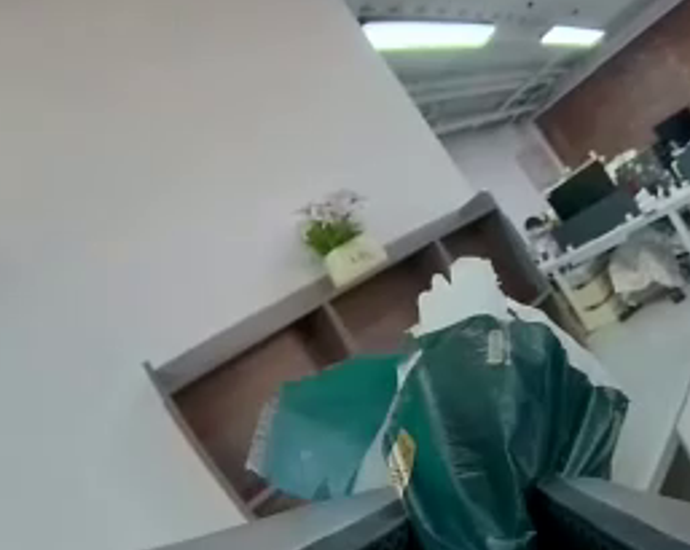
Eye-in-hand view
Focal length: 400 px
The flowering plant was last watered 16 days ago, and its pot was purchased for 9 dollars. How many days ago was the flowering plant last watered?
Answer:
The flowering plant was last watered 16 days ago.
How far is the surface at (183, 376) away from the green pack at pixel (479, 457)?
Answer:
65.2 cm
For my depth test, please say which of the green pack at pixel (479, 457) and the surface at (481, 210) is the farther object.
Answer:
The surface at (481, 210)
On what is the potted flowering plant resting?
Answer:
The potted flowering plant is resting on top of the shelving unit.
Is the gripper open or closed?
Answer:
Partly open, around a green package
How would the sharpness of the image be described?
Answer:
Somewhat blurry and soft
